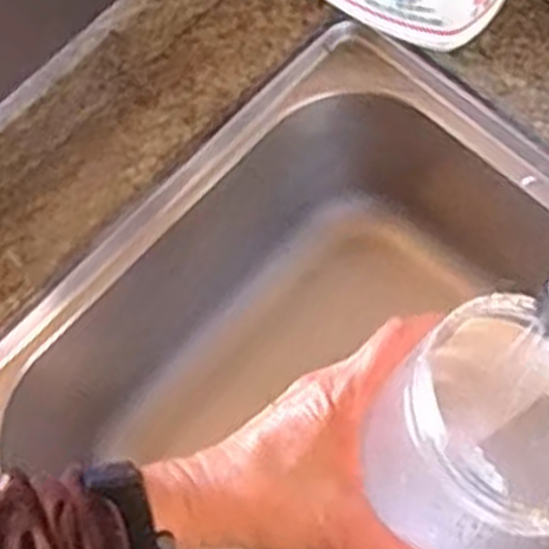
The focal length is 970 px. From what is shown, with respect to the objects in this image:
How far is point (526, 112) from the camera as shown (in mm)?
597

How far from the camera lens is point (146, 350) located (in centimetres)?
72.0

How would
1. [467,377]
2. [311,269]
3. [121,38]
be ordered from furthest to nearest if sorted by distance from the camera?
[311,269]
[121,38]
[467,377]

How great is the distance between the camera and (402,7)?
0.56m

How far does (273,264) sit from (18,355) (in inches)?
9.01

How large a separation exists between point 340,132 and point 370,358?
1.010 feet

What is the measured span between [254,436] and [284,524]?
0.04 metres

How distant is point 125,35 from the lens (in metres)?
0.59

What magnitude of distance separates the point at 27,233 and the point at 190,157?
0.11 metres

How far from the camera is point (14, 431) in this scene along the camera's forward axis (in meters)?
0.64

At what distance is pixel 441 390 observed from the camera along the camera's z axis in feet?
1.63

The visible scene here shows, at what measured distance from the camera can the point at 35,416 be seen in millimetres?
648

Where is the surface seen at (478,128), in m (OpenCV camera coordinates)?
(0.135, -0.097, 0.627)

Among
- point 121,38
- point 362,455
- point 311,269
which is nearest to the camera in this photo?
point 362,455

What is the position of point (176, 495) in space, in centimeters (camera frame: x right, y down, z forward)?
(-3.8, 8.8, 40.1)

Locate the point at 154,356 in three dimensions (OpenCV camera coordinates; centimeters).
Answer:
(-8.7, 6.0, 73.7)

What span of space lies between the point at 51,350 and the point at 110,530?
0.829 feet

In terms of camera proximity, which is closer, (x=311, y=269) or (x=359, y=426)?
(x=359, y=426)

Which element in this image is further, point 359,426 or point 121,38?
point 121,38

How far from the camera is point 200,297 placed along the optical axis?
28.79 inches

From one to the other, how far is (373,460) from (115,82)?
313 millimetres

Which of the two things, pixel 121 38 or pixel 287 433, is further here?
pixel 121 38

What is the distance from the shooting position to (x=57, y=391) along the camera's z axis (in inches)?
25.77
